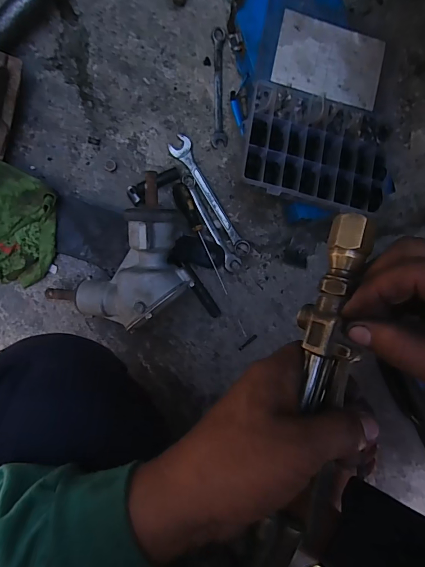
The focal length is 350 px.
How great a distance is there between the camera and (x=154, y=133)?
545 mm

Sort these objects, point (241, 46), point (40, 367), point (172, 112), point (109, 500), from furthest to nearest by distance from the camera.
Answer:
point (172, 112) > point (241, 46) > point (40, 367) > point (109, 500)

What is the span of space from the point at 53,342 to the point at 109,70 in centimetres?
43.6

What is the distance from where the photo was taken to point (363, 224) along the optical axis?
0.715 feet

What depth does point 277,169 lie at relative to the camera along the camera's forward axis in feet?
1.474

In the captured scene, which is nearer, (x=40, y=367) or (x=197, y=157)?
(x=40, y=367)

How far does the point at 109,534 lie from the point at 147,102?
532mm

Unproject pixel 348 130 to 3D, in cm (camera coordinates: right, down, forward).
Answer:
(17.8, -20.1, 46.2)

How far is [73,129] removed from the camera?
0.528 metres

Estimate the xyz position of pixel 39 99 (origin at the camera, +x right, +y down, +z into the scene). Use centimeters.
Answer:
(-25.6, -27.1, 51.8)

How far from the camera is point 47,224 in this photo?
1.658 ft

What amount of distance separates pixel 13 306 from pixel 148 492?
0.456 m

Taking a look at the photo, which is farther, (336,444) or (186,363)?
(186,363)

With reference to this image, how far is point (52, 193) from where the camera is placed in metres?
0.492

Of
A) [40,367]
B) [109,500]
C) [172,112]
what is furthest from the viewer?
[172,112]

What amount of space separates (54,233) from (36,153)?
0.410ft

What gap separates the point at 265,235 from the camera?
55.5 centimetres

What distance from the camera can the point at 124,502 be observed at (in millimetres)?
170

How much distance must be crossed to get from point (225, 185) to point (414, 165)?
1.026 ft

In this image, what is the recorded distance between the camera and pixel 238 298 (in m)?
0.567

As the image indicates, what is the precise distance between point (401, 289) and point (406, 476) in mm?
607

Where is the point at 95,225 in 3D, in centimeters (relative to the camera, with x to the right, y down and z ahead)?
(-16.9, -8.4, 51.1)
